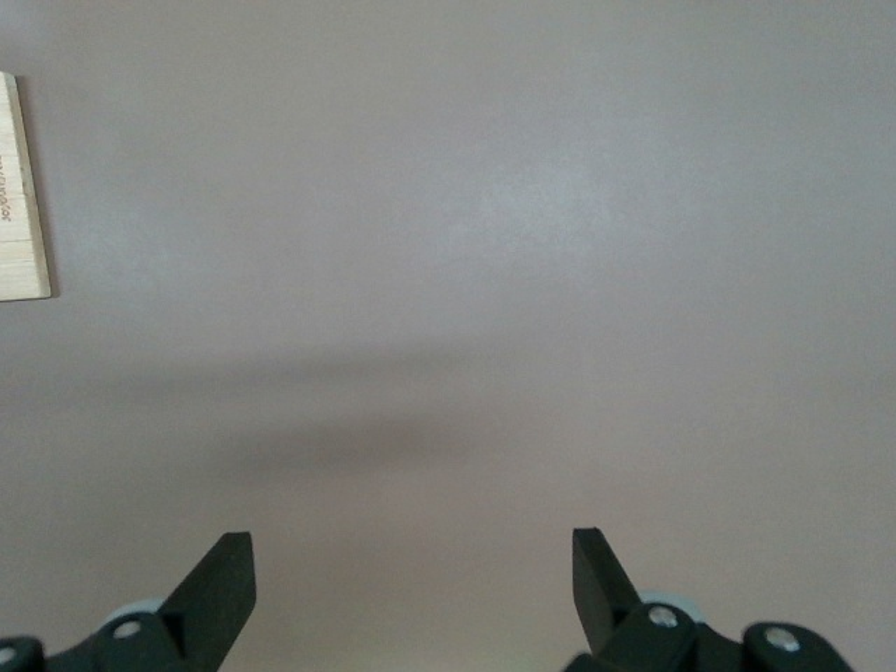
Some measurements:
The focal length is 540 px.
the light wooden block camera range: 23.3 inches
